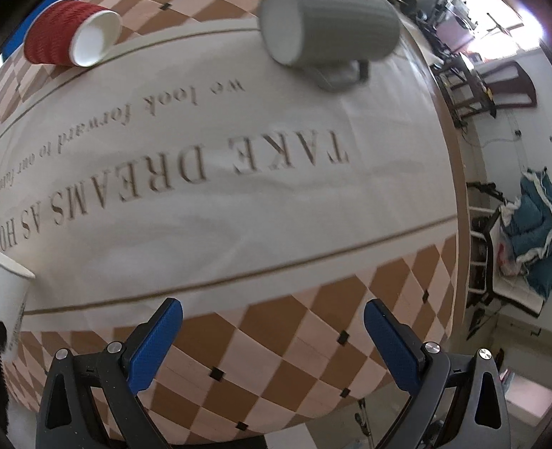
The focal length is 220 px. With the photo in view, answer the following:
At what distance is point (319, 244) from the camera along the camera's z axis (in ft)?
0.563

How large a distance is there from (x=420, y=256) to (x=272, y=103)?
0.213 metres

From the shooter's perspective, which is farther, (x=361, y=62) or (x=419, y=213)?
(x=419, y=213)

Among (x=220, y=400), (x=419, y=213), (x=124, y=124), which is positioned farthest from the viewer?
(x=419, y=213)

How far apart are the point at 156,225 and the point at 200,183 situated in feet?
0.145

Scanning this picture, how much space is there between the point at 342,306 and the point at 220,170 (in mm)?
151

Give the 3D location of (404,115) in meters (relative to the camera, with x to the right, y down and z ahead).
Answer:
(0.144, -0.125, 0.194)

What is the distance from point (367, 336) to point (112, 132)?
0.300 m

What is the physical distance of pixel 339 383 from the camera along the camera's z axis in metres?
0.184

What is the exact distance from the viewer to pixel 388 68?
0.190 m

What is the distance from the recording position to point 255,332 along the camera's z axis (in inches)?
6.35

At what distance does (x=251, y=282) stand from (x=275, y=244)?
0.034 meters

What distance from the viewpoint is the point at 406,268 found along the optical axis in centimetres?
19.7

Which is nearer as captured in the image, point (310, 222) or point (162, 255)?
point (162, 255)

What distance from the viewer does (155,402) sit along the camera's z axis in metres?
0.138

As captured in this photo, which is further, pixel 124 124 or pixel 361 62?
pixel 361 62

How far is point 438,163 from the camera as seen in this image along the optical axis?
8.22 inches

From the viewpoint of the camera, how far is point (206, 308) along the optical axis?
15.2 centimetres

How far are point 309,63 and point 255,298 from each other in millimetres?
192

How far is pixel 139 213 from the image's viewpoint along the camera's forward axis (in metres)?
0.139

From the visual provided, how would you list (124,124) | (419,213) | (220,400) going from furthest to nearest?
1. (419,213)
2. (220,400)
3. (124,124)

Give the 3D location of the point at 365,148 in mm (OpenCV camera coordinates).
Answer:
(82, -71, 181)

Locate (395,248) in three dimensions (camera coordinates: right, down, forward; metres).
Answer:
(0.117, 0.022, 0.192)
